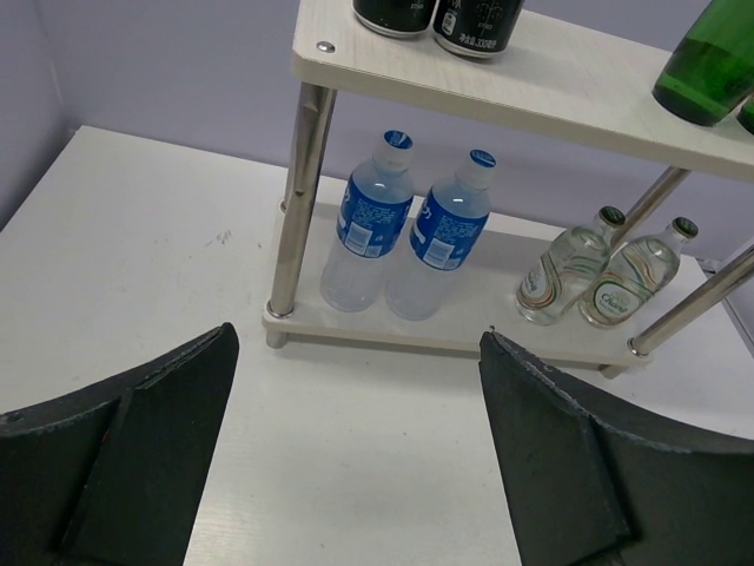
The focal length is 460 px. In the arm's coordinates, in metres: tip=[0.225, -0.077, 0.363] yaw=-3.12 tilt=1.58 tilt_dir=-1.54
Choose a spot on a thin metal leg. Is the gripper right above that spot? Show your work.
Thin metal leg: pixel (315, 99)
Spot straight below the gripper: (261, 549)
Gap right in the image ~ -0.028 m, after correcting for the viewing angle (in raw pixels, the point is right of the landing spot)
Gap up in the image ~ 0.212 m
Image right, in the arm's axes = (cos(yaw), sin(yaw)) = (cos(-3.12), sin(-3.12)) = (-1.000, -0.022)
Image up, in the arm's axes = (-sin(yaw), cos(yaw)) = (0.022, -1.000)
Move = gap right * image right + gap up * image up = -0.028 * (-1.000, -0.022) + 0.212 * (0.022, -1.000) = (0.033, -0.211) m
Goal = tip + move = (0.225, -0.077) + (0.033, -0.211) = (0.258, -0.288) m
Length of the move = sqrt(0.033**2 + (-0.211)**2) = 0.214 m
Lined up (within 0.02 m)? 0.214 >= 0.02, so no
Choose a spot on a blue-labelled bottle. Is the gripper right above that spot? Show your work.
Blue-labelled bottle: pixel (449, 224)
Spot straight below the gripper: (261, 549)
Gap right in the image ~ 0.112 m
Gap up in the image ~ 0.234 m
Image right, in the arm's axes = (cos(yaw), sin(yaw)) = (cos(-3.12), sin(-3.12)) = (-1.000, -0.022)
Image up, in the arm's axes = (-sin(yaw), cos(yaw)) = (0.022, -1.000)
Move = gap right * image right + gap up * image up = 0.112 * (-1.000, -0.022) + 0.234 * (0.022, -1.000) = (-0.107, -0.236) m
Goal = tip + move = (0.225, -0.077) + (-0.107, -0.236) = (0.118, -0.313) m
Length of the move = sqrt((-0.107)**2 + (-0.236)**2) = 0.259 m
Lined up (within 0.02 m)? 0.259 >= 0.02, so no
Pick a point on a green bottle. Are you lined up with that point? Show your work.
Green bottle: pixel (705, 79)
Spot straight below the gripper: (261, 549)
Gap right in the image ~ 0.256 m
Gap up in the image ~ 0.267 m
Image right, in the arm's axes = (cos(yaw), sin(yaw)) = (cos(-3.12), sin(-3.12)) = (-1.000, -0.022)
Image up, in the arm's axes = (-sin(yaw), cos(yaw)) = (0.022, -1.000)
Move = gap right * image right + gap up * image up = 0.256 * (-1.000, -0.022) + 0.267 * (0.022, -1.000) = (-0.250, -0.273) m
Goal = tip + move = (0.225, -0.077) + (-0.250, -0.273) = (-0.025, -0.350) m
Length of the move = sqrt((-0.250)**2 + (-0.273)**2) = 0.370 m
Lined up (within 0.02 m)? 0.370 >= 0.02, so no
